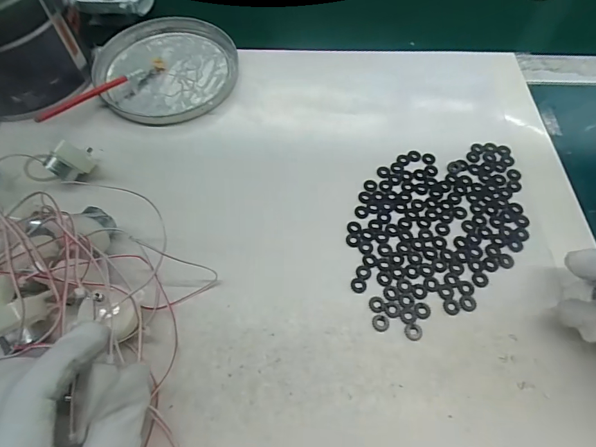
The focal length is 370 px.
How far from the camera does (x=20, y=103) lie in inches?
11.86

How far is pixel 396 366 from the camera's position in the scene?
0.225 meters

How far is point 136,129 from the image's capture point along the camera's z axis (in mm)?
309

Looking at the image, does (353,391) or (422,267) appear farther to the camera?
(422,267)

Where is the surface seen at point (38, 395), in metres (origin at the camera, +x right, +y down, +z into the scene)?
(-0.118, 0.078, 0.163)

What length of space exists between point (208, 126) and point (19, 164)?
5.94 inches

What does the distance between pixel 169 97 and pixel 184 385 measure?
0.807ft

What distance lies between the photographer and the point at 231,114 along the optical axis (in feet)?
1.066

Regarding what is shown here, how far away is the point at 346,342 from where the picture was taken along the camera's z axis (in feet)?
0.758

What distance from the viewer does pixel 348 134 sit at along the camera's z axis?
31.4 centimetres

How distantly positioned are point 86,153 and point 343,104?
0.217 metres

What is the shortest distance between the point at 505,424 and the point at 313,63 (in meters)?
0.314

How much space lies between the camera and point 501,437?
0.207m

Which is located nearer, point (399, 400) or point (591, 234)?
point (399, 400)

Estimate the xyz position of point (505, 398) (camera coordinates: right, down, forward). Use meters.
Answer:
(0.120, 0.102, 0.217)

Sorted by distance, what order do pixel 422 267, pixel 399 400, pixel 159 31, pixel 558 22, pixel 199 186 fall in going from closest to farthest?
pixel 399 400 < pixel 422 267 < pixel 199 186 < pixel 159 31 < pixel 558 22

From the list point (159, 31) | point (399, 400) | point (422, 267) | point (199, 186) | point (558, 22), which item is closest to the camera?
point (399, 400)

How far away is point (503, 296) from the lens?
249 millimetres

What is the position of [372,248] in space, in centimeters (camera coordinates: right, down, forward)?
(5.3, 1.8, 26.3)

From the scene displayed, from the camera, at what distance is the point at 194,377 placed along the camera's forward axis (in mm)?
218

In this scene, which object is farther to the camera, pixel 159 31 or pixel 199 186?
pixel 159 31

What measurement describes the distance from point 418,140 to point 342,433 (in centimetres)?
22.7

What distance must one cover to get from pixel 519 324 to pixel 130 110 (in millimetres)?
343
